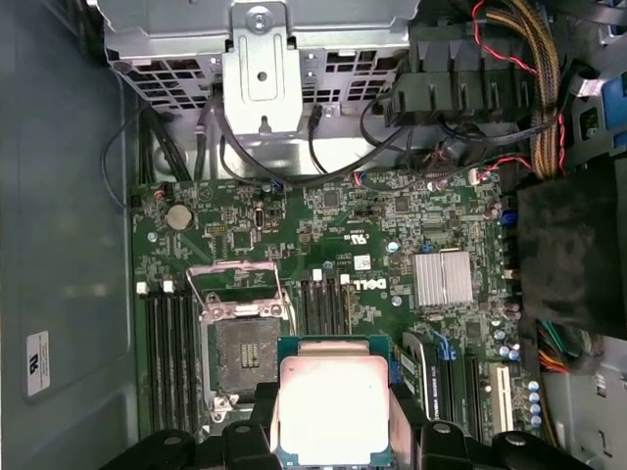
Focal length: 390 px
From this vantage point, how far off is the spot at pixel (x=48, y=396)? 206mm
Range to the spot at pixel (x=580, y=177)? 232mm
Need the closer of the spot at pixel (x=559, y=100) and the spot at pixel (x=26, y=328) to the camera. the spot at pixel (x=26, y=328)
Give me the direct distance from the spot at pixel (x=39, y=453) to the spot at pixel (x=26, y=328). 66mm
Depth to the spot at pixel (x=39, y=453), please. 197mm
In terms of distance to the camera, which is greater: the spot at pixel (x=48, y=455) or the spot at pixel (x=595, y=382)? the spot at pixel (x=595, y=382)
